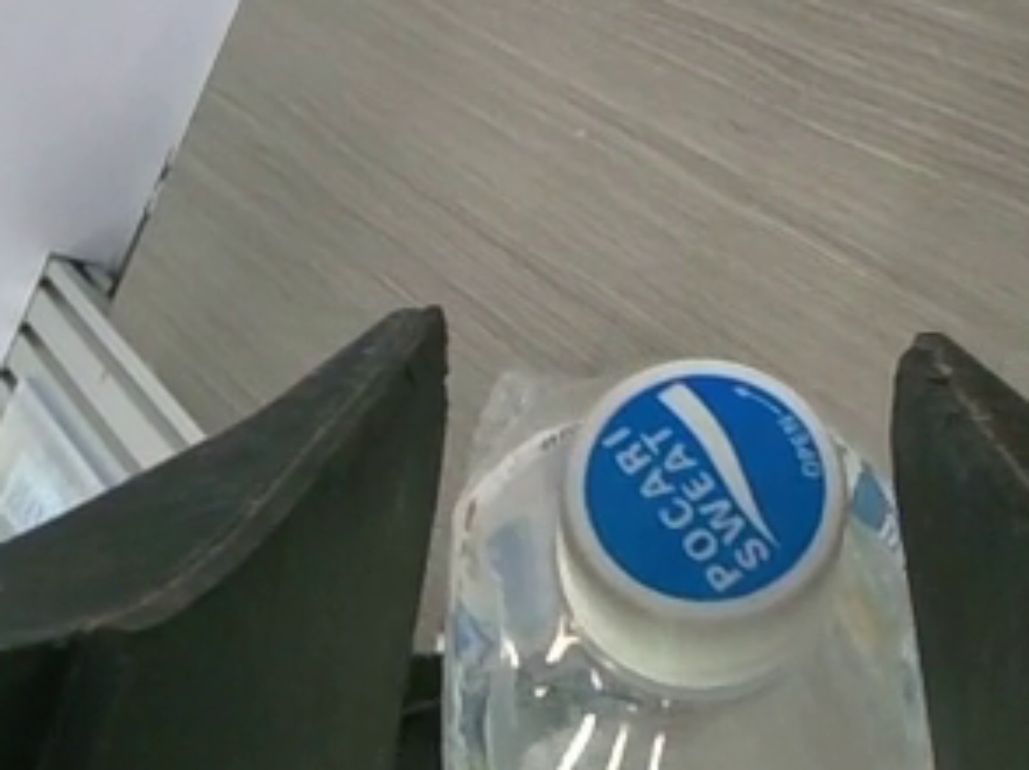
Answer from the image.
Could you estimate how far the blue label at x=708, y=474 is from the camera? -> 14 centimeters
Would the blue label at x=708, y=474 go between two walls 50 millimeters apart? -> yes
